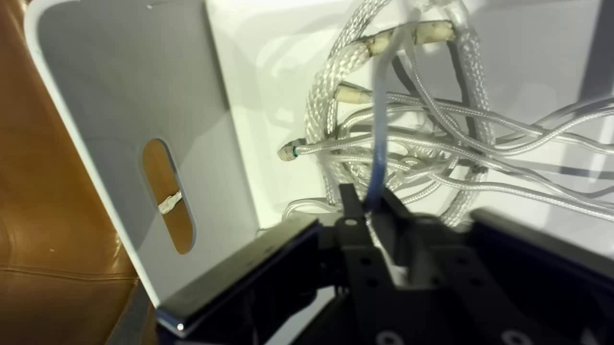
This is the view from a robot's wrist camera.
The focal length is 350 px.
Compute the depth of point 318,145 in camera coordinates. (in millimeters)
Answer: 311
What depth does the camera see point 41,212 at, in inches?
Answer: 17.1
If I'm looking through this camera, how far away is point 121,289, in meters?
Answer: 0.410
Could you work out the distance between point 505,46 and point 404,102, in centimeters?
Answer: 8.3
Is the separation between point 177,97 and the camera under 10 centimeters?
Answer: Nope.
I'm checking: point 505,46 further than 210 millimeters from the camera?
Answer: Yep.
